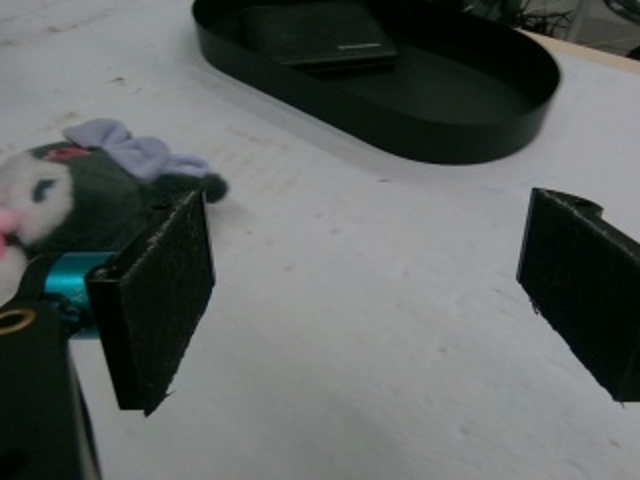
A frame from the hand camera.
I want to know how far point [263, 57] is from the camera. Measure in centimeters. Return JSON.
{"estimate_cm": 29.5}
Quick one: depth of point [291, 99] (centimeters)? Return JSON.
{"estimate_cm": 30.1}
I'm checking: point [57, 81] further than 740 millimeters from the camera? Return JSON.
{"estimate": false}
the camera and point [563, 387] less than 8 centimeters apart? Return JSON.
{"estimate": false}
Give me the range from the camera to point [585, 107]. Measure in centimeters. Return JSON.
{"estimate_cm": 30.6}
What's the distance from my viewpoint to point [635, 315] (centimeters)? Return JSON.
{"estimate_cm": 7.4}
